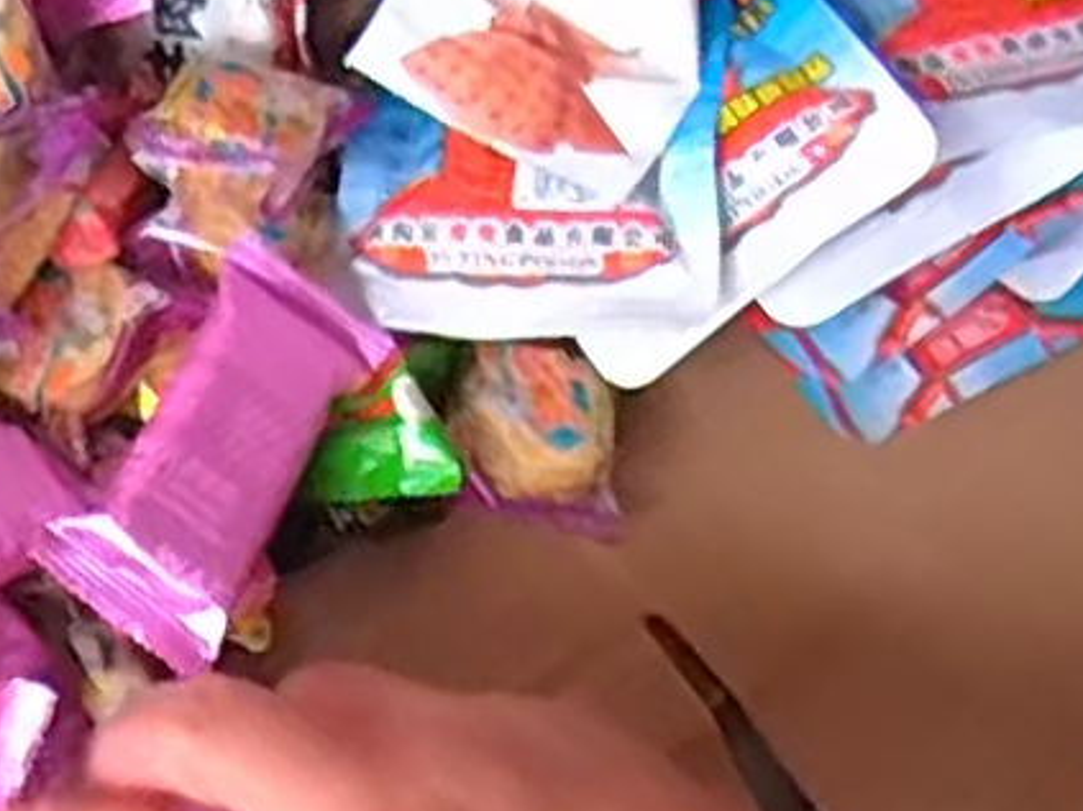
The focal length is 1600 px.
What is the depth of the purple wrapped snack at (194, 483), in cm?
35.7
